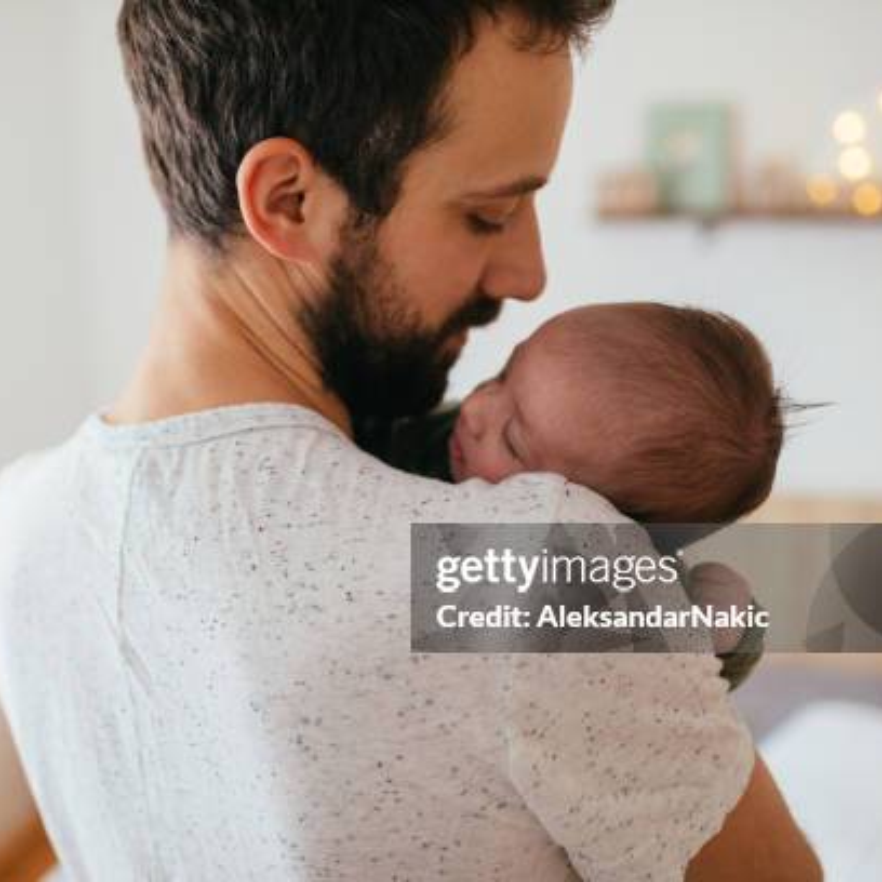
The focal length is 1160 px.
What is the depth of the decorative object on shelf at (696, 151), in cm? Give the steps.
Opposite edges: (691, 101), (691, 215)
Real size ≈ 21.3 cm
Size in the image = 215 − 101 = 114 px
Distance = focal length × real size / size in the image = 1160 × 21.3 / 114 = 216.7 cm
